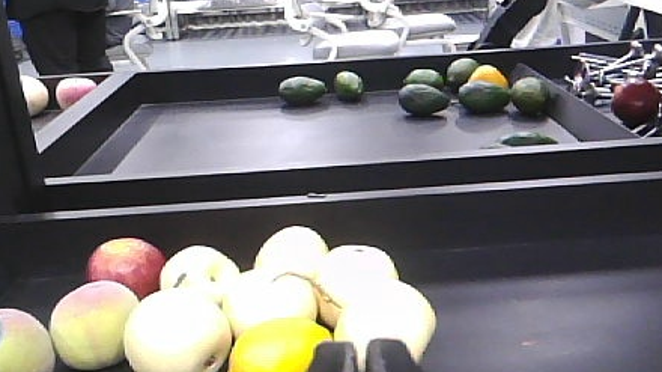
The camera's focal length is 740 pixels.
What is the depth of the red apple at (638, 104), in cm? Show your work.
Real span: about 7.6 cm
Endpoints: (619, 85), (652, 118)
Apparent span = sqrt((652 - 619)^2 + (118 - 85)^2) = 47 px
Depth = focal length * real span / apparent span = 740 * 7.6 / 47 = 119.7 cm
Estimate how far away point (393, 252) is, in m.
0.849
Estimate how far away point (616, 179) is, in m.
0.828
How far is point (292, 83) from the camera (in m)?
1.501
